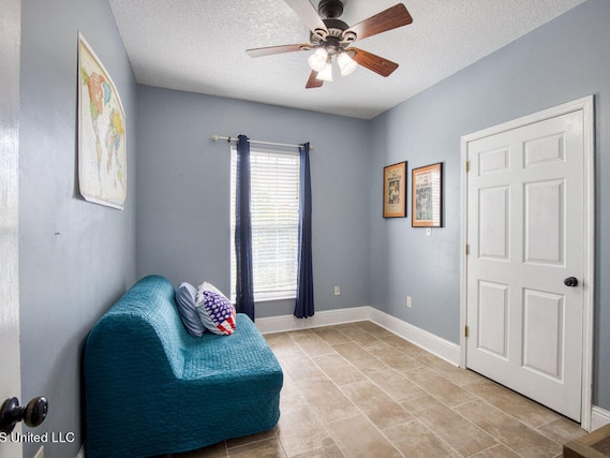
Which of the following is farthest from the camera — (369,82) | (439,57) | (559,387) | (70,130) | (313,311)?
(313,311)

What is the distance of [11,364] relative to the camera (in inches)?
26.7

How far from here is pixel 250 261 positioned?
144 inches

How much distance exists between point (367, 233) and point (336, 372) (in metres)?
2.09

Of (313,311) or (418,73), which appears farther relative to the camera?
(313,311)

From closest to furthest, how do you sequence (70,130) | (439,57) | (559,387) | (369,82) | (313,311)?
1. (70,130)
2. (559,387)
3. (439,57)
4. (369,82)
5. (313,311)

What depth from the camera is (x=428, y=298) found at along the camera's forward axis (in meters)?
3.28

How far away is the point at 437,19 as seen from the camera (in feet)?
7.13

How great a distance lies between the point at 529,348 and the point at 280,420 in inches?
76.4

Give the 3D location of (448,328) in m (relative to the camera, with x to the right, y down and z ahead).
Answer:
(1.44, 0.99, 3.01)

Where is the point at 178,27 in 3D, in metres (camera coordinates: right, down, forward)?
(-0.95, -1.53, 2.39)

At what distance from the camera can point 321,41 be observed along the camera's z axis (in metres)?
2.05

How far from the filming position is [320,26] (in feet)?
6.10

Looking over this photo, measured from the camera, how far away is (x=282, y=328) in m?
3.90

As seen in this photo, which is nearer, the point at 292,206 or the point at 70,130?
the point at 70,130

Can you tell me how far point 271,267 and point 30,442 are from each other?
283 cm

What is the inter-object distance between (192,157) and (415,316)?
3.11 metres

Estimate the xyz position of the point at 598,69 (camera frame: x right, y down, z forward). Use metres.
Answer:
(1.88, -1.02, 1.88)

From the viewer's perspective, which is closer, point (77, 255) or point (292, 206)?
point (77, 255)

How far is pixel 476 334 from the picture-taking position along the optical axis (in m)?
2.72

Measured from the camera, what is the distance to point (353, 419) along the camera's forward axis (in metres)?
2.10

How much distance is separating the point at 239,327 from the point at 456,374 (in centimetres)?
198

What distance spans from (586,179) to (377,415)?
2116mm
